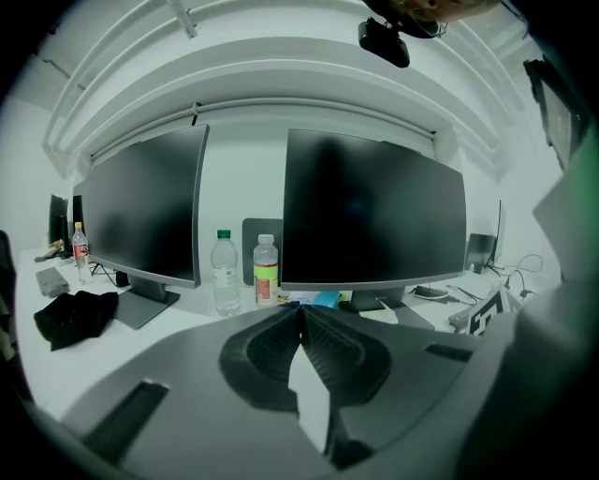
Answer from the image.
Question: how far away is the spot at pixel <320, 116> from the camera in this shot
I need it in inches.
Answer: 26.5 in, roughly.

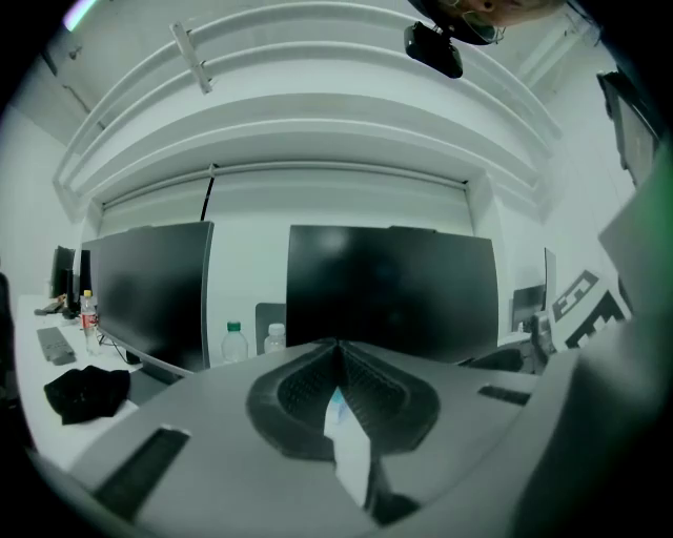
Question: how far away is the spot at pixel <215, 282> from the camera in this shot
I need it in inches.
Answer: 27.6 in, roughly.

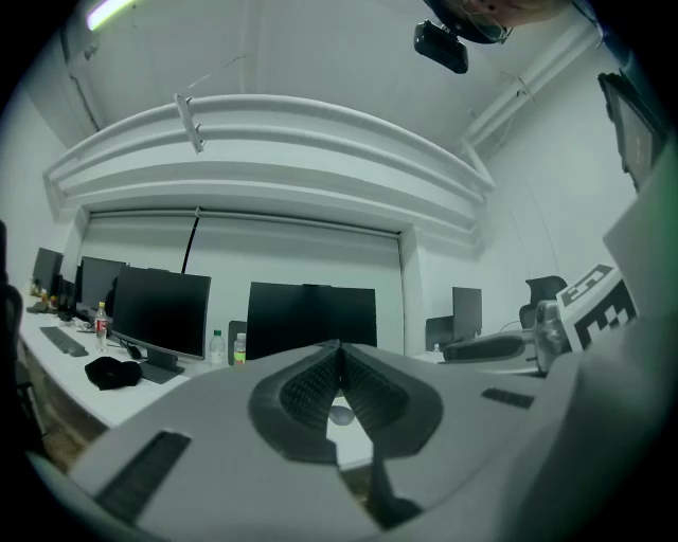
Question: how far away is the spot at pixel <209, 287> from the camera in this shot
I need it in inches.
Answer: 19.8 in, roughly.

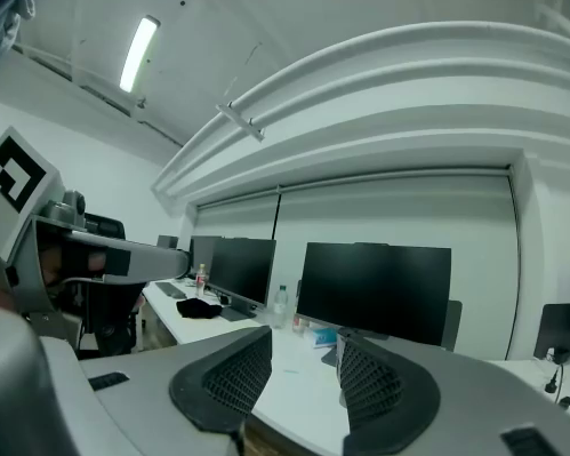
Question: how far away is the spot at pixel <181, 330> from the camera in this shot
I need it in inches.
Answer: 22.8 in, roughly.

